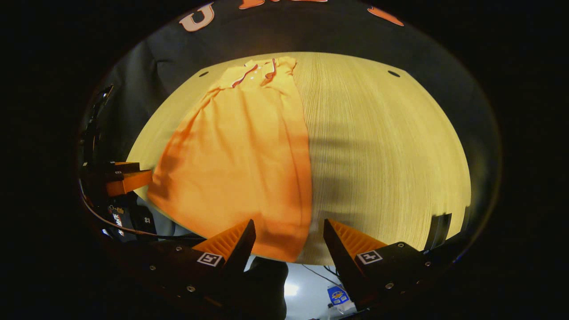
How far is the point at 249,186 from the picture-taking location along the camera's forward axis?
176mm

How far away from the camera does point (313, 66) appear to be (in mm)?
325

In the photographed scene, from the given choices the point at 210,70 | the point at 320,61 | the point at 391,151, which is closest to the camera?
the point at 391,151

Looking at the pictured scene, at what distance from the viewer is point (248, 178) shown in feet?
0.59

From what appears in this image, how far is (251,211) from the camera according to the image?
16.1cm

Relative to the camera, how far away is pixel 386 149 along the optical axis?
0.18 metres

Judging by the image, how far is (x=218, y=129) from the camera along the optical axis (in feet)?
0.74

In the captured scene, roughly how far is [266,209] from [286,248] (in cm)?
6.0

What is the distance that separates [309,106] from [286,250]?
0.25 m

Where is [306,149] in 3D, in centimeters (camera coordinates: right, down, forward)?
(2.9, -2.3, 19.0)

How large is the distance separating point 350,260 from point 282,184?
0.12 m

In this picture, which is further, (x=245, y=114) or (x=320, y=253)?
(x=245, y=114)

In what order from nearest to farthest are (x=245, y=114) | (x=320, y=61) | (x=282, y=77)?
(x=245, y=114), (x=282, y=77), (x=320, y=61)

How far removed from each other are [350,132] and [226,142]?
19.1 cm

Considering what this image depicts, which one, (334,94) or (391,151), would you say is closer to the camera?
(391,151)

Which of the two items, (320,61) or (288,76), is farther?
(320,61)

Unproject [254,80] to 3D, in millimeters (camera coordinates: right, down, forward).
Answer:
(-76, -236, 293)

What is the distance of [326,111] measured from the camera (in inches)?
8.69

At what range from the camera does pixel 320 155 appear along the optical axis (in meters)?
0.18

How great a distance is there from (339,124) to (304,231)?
0.589ft

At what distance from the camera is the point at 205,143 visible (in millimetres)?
214

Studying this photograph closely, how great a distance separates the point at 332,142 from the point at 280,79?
8.48 inches

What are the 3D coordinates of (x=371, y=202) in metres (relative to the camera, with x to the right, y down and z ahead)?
(0.107, 0.055, 0.148)
